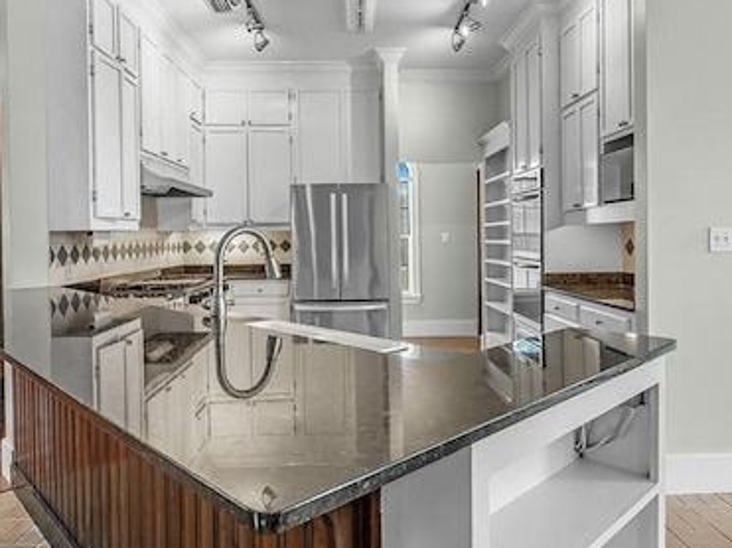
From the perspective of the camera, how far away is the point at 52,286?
127 inches

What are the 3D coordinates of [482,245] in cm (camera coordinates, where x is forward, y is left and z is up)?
(713, -121, 30)

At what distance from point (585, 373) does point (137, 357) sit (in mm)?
917

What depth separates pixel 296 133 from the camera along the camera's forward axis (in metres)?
5.76

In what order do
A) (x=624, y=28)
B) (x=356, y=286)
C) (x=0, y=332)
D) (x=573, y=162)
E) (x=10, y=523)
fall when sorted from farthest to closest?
(x=356, y=286), (x=573, y=162), (x=624, y=28), (x=10, y=523), (x=0, y=332)

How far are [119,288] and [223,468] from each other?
11.5 feet

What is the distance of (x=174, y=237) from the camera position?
6.05m

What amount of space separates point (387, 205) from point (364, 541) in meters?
4.38

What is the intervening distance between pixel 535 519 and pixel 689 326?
2.00m

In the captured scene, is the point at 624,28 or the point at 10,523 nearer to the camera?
the point at 10,523

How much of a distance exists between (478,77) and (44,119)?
13.8 feet

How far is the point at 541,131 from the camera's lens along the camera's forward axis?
4.44m

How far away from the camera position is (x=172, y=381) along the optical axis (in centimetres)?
126

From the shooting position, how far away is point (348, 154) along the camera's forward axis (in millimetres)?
5756

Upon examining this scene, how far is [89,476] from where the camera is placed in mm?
2157

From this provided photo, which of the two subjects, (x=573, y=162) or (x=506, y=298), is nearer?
(x=573, y=162)

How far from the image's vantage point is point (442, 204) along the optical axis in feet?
25.1

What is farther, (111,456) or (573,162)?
(573,162)

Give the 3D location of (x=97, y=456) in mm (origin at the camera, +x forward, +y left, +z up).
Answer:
(2075, 806, -545)

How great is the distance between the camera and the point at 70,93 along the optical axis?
336 cm

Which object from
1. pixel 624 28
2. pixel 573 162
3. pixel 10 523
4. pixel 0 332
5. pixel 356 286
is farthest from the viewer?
pixel 356 286

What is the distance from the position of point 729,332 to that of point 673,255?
1.36 ft

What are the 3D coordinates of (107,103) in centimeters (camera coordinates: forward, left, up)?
(358, 137, 91)
